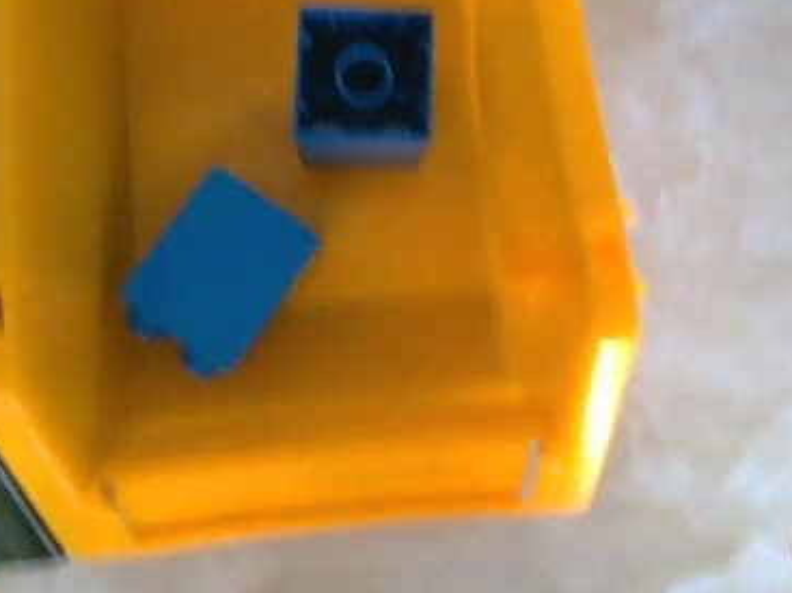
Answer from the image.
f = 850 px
Does nudging the small blue brick near <219, 272> on its right side, as the camera sees it, move it closer or farther, relative to the small blue lego near <363, 106>?
=> Farther
If I put my fingers on the right side of the small blue brick near <219, 272>, from the camera's view, are they between the small blue brick near <219, 272> and the small blue lego near <363, 106>?
=> Yes
A horizontal line sweeps down the photo from the top edge. Which of the small blue lego near <363, 106> or the small blue brick near <219, 272> does it touch first?
=> The small blue lego
